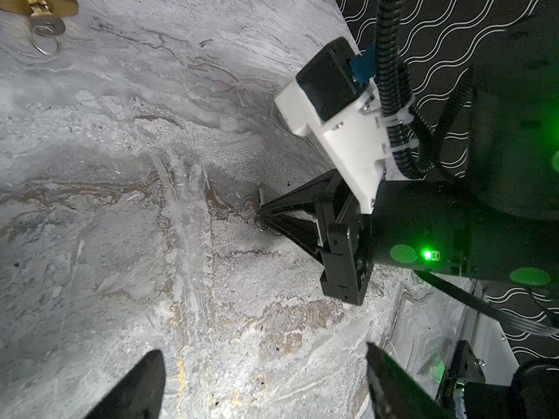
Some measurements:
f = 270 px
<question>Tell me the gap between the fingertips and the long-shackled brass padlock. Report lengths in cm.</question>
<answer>About 26.5 cm.</answer>
